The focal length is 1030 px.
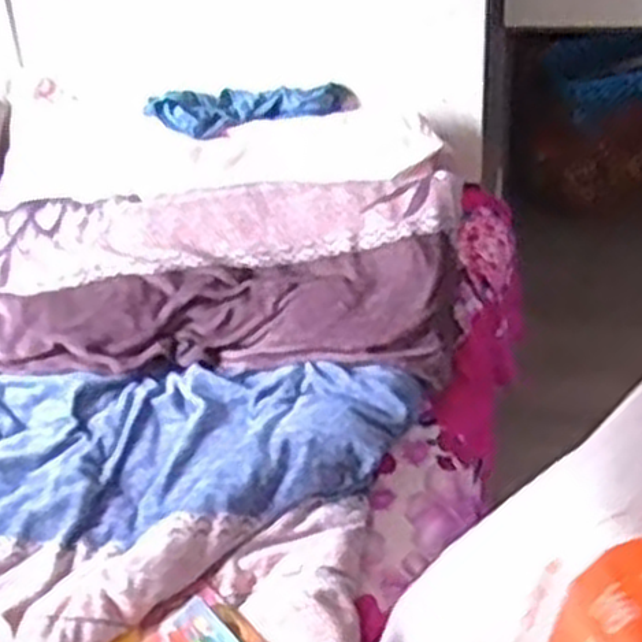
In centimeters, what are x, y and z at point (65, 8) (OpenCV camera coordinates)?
(-40.5, -49.1, 169.1)

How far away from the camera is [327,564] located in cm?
109.3

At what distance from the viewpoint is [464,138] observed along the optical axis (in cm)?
162.2

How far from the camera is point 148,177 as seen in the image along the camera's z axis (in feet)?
5.240

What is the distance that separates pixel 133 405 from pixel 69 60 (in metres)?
0.661

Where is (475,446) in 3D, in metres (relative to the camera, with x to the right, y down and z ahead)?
(0.202, 0.164, 1.335)

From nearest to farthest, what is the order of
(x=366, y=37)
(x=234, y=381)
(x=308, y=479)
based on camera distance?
1. (x=308, y=479)
2. (x=234, y=381)
3. (x=366, y=37)

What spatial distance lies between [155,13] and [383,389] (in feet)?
2.566

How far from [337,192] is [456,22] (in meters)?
0.351

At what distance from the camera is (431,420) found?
128.9cm

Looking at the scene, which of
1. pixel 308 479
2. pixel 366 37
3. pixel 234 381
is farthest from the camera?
pixel 366 37

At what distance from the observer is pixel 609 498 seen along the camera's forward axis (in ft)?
2.012

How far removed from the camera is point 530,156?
6.826 feet

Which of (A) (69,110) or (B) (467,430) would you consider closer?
(B) (467,430)

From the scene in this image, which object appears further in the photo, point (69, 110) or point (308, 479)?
point (69, 110)

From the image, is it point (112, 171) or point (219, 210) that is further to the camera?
point (112, 171)

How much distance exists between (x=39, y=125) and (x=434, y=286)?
765mm

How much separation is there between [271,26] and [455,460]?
750 millimetres

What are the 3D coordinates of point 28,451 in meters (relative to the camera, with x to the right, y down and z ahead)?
(-0.362, 0.161, 1.271)

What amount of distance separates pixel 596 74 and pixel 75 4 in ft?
3.163

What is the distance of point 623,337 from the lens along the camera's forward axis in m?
1.949

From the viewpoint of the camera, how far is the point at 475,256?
150.0cm

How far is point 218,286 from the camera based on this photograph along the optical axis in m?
1.361
